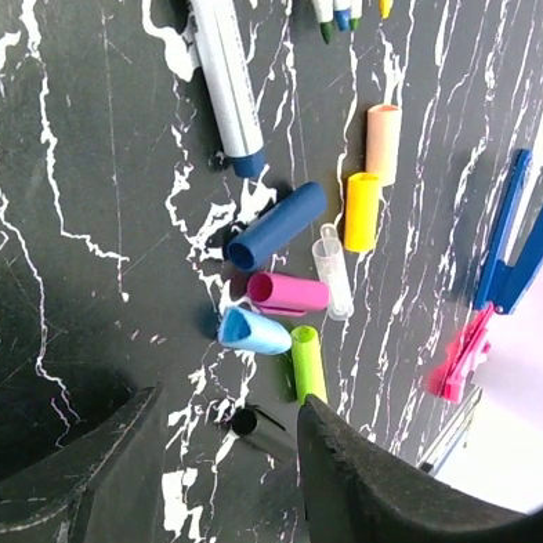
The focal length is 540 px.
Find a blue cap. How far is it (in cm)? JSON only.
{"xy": [248, 166], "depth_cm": 14.7}
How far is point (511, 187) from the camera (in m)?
0.488
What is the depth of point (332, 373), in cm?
26.3
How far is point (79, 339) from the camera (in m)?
0.126
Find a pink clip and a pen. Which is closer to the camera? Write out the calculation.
Pink clip: pixel (446, 383), depth: about 50.9 cm
Pen: pixel (216, 31), depth: about 12.4 cm
Compare the depths: 12.4 < 50.9
Answer: pen
